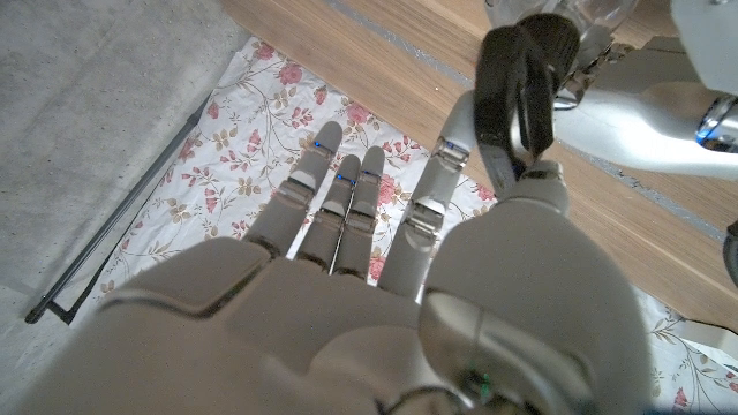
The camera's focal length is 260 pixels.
If I'm looking through this camera, how far away is the surface at [88, 102]? Answer in cm. No need to be exact. Answer: 52 centimetres.
Please determine how far apart the surface at [88, 141] and the surface at [75, 65] are. Answer in cm. No need to be exact. Answer: Looks like 15 centimetres.
Looking at this photo, what's the depth of the surface at [672, 232]? Answer in cm. No need to be exact. Answer: 39 centimetres, roughly.
Is the surface at [152, 247] nearer the camera than the surface at [421, 35] is? Answer: nope
Could you estimate how far the surface at [88, 141] is from the camera? Answer in cm. No need to be exact. Answer: Around 55 centimetres.
Find the distance between the surface at [75, 65] and the camera. Answer in cm. No need to be exact. Answer: It's about 47 centimetres away.
In this photo, does the surface at [195, 194] lie less than 40 centimetres from the point the shot was taken from? Answer: nope
